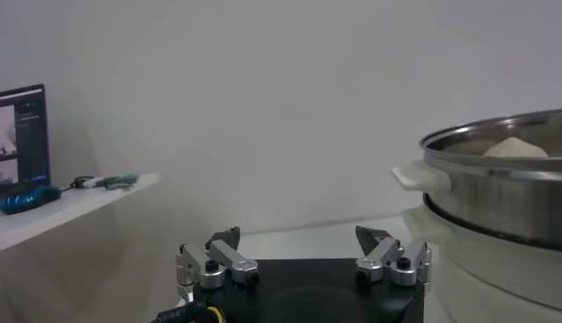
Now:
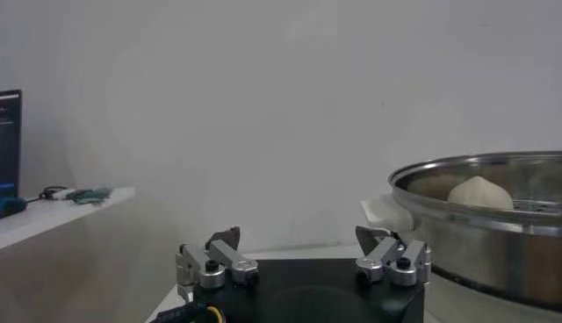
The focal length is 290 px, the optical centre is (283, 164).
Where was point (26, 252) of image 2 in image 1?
[63, 241]
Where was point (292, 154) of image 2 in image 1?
[312, 131]
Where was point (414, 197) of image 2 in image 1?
[450, 156]
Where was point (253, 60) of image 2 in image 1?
[267, 37]
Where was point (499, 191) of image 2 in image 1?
[535, 150]
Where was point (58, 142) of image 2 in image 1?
[82, 134]
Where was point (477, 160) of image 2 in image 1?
[512, 121]
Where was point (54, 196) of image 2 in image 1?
[85, 184]
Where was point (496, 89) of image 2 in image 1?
[526, 48]
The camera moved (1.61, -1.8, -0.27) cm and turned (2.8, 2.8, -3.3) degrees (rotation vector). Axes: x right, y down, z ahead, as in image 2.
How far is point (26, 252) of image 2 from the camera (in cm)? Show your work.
Match in image 1: (63, 241)
Lens distortion: small
Without the rotation = (63, 241) rotated by (-2.8, -2.8, 3.3) degrees = (32, 246)
Disparity in x = 32 - 26 = 6 px, too small to triangulate
Estimated depth ≈ 76.0 cm
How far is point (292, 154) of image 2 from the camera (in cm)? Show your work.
Match in image 1: (312, 131)
Lens distortion: small
Without the rotation = (312, 131) rotated by (-2.8, -2.8, 3.3) degrees = (299, 147)
Disparity in x = 299 - 292 = 7 px, too small to triangulate
Estimated depth ≈ 67.6 cm
